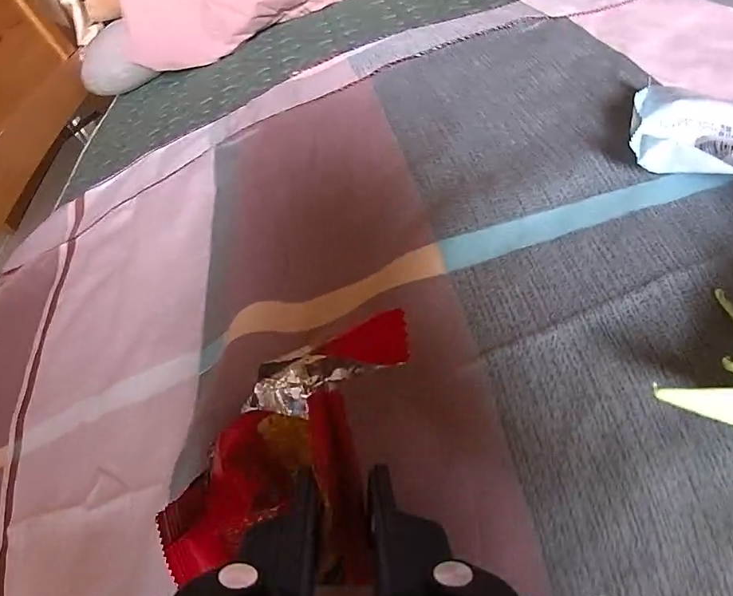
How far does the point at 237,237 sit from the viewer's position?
0.843 feet

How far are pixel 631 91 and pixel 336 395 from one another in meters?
0.23

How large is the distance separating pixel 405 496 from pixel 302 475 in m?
0.06

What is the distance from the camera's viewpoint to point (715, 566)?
0.10m

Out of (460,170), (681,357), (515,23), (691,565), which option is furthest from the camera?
(515,23)

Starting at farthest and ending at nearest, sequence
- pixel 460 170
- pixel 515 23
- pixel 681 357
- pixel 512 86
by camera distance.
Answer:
1. pixel 515 23
2. pixel 512 86
3. pixel 460 170
4. pixel 681 357

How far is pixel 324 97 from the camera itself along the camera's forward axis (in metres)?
0.32

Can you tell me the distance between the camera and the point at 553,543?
11.8 cm

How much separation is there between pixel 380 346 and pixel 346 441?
0.03m

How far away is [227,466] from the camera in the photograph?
117 mm

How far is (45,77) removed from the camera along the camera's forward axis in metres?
0.54

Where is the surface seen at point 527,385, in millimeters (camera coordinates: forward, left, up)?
(151, -52, -27)

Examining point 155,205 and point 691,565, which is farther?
point 155,205

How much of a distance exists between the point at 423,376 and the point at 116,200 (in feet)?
1.05

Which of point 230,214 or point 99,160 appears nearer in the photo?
point 230,214

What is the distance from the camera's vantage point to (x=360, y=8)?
1.453ft

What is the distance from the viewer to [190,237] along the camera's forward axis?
0.907 feet

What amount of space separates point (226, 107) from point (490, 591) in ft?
1.36

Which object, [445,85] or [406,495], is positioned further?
[445,85]

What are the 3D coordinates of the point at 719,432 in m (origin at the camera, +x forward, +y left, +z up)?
(0.117, -0.108, -0.037)

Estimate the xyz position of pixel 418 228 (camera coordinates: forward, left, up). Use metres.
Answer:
(0.211, -0.022, 0.030)

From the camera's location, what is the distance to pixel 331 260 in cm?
21.8

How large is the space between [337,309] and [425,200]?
6.6 cm
